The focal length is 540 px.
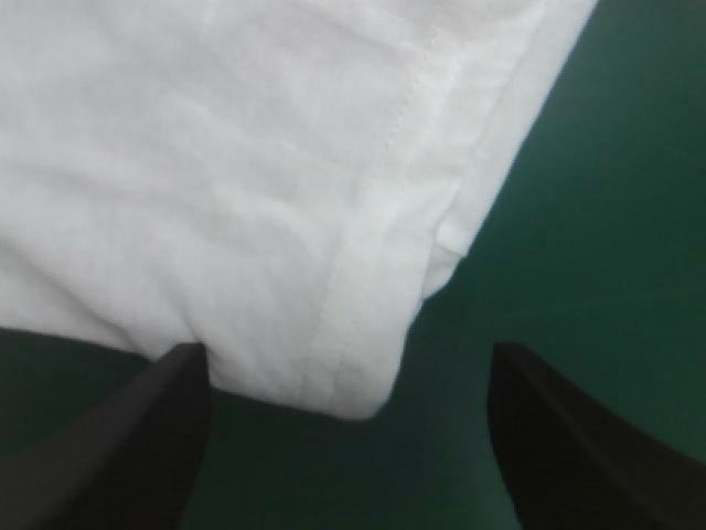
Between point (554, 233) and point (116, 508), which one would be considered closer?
point (116, 508)

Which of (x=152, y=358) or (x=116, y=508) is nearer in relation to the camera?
(x=116, y=508)

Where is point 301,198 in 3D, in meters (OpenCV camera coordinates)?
(-0.011, -0.009, 0.123)

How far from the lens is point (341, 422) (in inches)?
5.83

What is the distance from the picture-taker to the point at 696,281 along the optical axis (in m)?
0.142

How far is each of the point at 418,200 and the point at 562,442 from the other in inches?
2.29

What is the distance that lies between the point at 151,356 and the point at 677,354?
13.7 centimetres

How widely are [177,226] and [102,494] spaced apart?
0.207ft

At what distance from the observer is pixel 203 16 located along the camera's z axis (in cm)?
11.1

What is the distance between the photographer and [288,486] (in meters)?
0.153

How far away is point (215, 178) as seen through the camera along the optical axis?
0.121 m

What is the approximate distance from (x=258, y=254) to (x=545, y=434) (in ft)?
0.227

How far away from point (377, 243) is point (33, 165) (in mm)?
76

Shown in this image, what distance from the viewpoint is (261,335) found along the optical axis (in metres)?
0.127

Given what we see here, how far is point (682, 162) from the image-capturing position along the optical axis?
0.431 ft

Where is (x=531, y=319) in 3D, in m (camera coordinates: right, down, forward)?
(0.048, 0.021, 0.143)

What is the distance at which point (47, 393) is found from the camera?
13.9 centimetres

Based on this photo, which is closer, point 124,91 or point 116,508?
point 116,508

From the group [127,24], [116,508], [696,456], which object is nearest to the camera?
[116,508]

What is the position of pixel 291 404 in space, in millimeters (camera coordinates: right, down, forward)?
(-14, 42, 137)

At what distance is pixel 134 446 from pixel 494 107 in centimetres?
9.7

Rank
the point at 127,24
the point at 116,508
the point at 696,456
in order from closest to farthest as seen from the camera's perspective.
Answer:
the point at 116,508
the point at 127,24
the point at 696,456

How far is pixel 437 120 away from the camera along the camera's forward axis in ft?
0.393
